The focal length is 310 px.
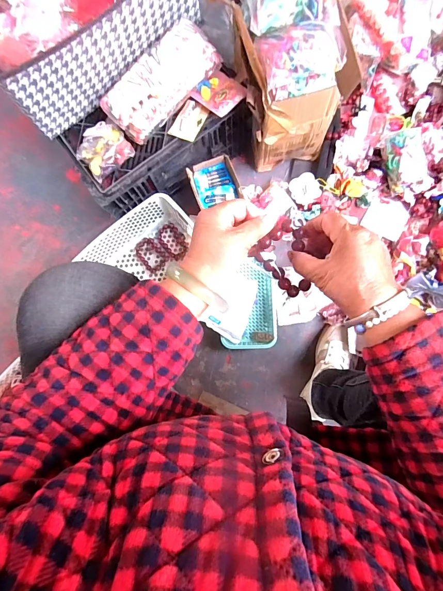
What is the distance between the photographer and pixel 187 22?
59.1cm

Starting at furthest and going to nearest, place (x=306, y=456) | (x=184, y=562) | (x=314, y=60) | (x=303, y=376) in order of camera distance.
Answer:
1. (x=303, y=376)
2. (x=314, y=60)
3. (x=306, y=456)
4. (x=184, y=562)

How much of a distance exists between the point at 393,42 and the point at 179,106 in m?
0.537

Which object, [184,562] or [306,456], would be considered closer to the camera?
[184,562]

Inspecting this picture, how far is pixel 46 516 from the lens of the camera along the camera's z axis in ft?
0.529

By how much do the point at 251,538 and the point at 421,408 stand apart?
0.578 feet

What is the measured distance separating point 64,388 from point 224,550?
18.1cm

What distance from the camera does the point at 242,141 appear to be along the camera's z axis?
81.3 centimetres

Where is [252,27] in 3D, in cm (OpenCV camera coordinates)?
(5.2, -44.9, 52.6)

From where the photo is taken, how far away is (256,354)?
0.774 m

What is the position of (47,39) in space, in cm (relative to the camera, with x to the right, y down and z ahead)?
(-28.5, -41.9, 51.5)

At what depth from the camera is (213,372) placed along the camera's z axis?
779 millimetres

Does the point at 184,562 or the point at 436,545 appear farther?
the point at 436,545

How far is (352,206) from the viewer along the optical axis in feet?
2.604

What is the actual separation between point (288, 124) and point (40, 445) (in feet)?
2.102

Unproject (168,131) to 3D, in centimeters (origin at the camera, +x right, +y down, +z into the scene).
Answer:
(-11.0, -33.7, 64.6)

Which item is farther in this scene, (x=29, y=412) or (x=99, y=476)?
(x=29, y=412)

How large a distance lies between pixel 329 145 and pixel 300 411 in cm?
66.1

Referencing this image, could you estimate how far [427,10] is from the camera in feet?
2.441

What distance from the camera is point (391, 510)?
211 mm

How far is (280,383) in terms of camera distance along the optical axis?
0.764 metres

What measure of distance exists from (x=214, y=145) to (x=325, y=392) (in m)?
0.601

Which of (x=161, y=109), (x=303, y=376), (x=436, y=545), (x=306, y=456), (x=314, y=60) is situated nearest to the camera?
(x=436, y=545)
